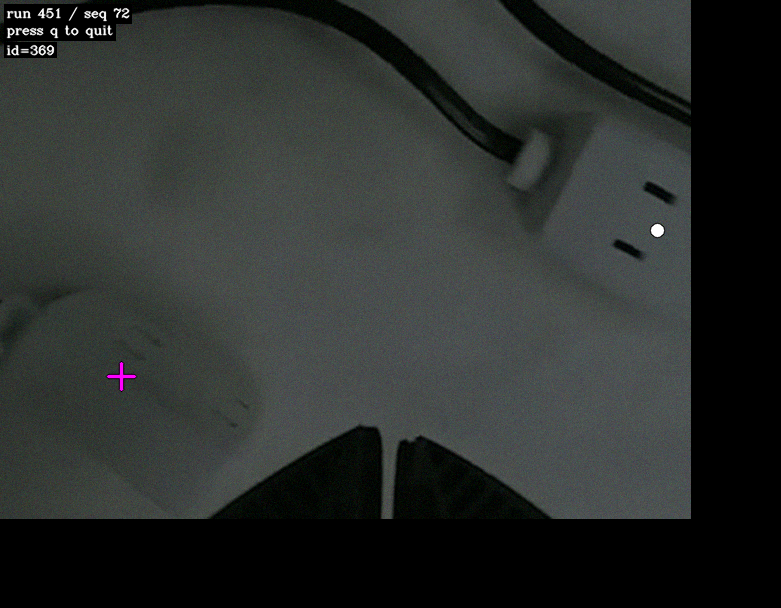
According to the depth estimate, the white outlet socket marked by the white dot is 16.9 centimetres from the camera.
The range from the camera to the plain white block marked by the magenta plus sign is 16.9 centimetres.
